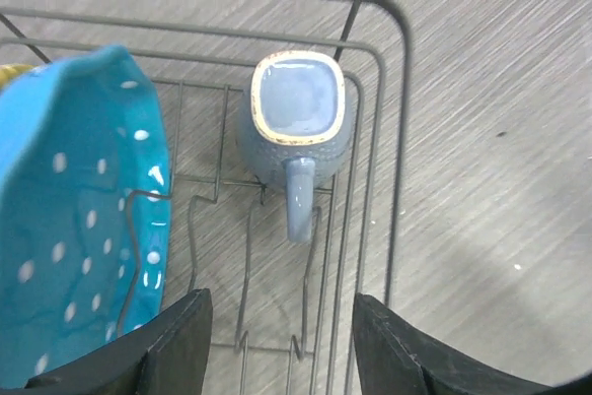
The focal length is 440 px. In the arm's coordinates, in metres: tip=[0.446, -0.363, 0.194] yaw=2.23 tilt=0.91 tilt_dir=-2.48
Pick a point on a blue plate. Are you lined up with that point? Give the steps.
Blue plate: at (26, 278)
Going straight down, the gripper lands at: (281, 279)
Offset right in the image ≈ -0.091 m
Offset up in the image ≈ 0.007 m
Image right, in the arm's axes = (cos(yaw), sin(yaw)) = (cos(2.23), sin(2.23)) = (-0.612, 0.790)
Image up, in the arm's axes = (-sin(yaw), cos(yaw)) = (-0.790, -0.612)
Move = offset right · image right + offset up · image up = -0.091 · (-0.612, 0.790) + 0.007 · (-0.790, -0.612) = (0.050, -0.076) m
New position = tip + move = (0.446, -0.363) + (0.050, -0.076) = (0.496, -0.439) m
Length of the move = √(0.050² + (-0.076)²) = 0.091 m
Lined up (within 0.02 m)? 0.091 ≥ 0.02, so no
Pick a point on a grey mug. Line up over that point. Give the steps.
Grey mug: at (295, 114)
Going straight down, the gripper lands at: (281, 279)
Offset right in the image ≈ 0.007 m
Offset up in the image ≈ 0.079 m
Image right, in the arm's axes = (cos(yaw), sin(yaw)) = (cos(2.23), sin(2.23)) = (-0.612, 0.790)
Image up, in the arm's axes = (-sin(yaw), cos(yaw)) = (-0.790, -0.612)
Move = offset right · image right + offset up · image up = 0.007 · (-0.612, 0.790) + 0.079 · (-0.790, -0.612) = (-0.067, -0.043) m
New position = tip + move = (0.446, -0.363) + (-0.067, -0.043) = (0.379, -0.406) m
Length of the move = √((-0.067)² + (-0.043)²) = 0.080 m
Lined up before the move (within 0.02 m)? 0.080 ≥ 0.02, so no
